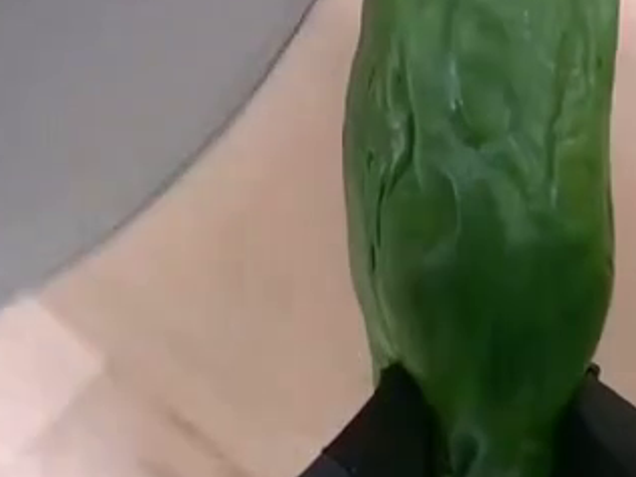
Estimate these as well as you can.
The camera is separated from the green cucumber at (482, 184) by 3.0 inches.
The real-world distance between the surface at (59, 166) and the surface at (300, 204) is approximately 2.2 inches.
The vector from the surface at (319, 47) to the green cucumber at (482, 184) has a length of 3.3 inches.
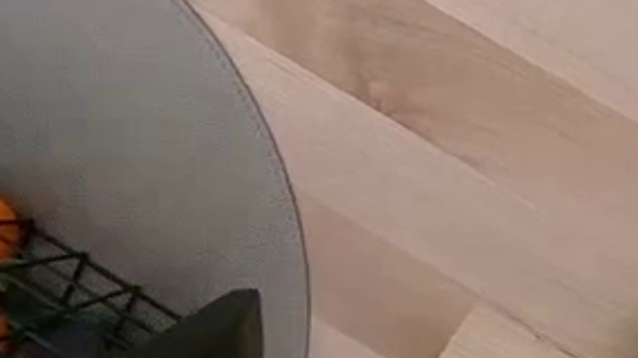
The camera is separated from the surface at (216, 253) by 13.2 inches.
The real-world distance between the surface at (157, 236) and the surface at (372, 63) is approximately 5.0 inches.
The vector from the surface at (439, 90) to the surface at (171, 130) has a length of 4.8 inches.
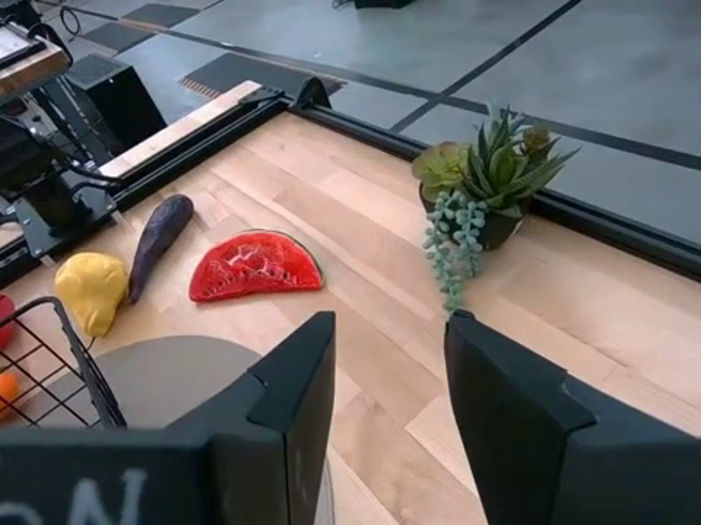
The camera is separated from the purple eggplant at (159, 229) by 23.5 inches.
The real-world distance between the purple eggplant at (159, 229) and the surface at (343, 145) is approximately 10.9 inches.
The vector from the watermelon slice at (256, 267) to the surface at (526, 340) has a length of 10.8 inches.
